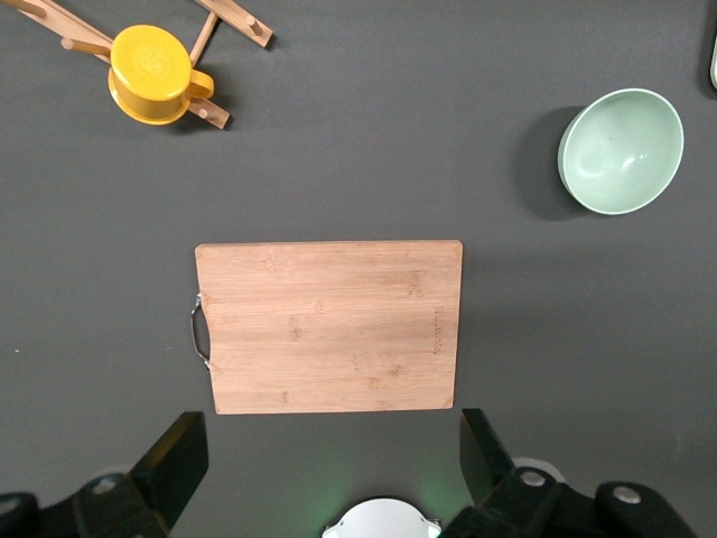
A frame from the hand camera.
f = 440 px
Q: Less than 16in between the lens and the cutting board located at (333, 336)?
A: nope
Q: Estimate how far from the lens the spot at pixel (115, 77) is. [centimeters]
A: around 38.2cm
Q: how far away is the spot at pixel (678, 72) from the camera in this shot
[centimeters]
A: around 50.4cm
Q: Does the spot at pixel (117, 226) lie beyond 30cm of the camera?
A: yep
